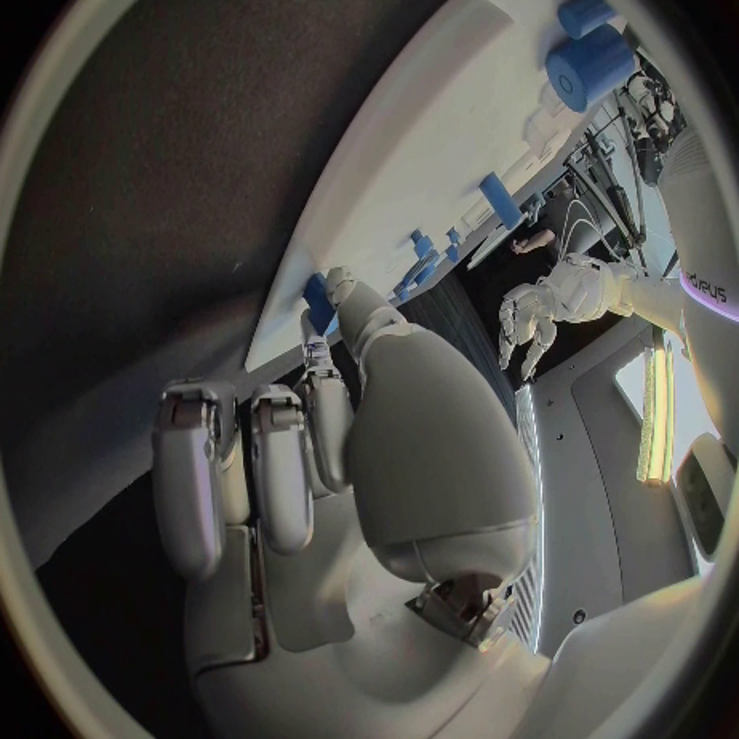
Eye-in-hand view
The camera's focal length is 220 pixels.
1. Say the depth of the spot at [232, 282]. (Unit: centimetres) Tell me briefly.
The z-distance from the camera to the spot at [232, 282] is 8.4 centimetres.
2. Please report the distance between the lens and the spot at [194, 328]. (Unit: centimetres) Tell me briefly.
The estimated depth of the spot at [194, 328] from the camera is 8.4 centimetres.
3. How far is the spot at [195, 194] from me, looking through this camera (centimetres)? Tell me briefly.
The spot at [195, 194] lies at roughly 4.2 centimetres from the camera.
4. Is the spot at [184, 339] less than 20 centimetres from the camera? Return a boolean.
True
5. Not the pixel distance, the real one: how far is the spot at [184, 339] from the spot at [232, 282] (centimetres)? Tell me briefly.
Straight-line distance, the spot at [184, 339] to the spot at [232, 282]: 3.5 centimetres.
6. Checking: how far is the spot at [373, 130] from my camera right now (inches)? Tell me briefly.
The spot at [373, 130] has a depth from the camera of 2.2 inches.
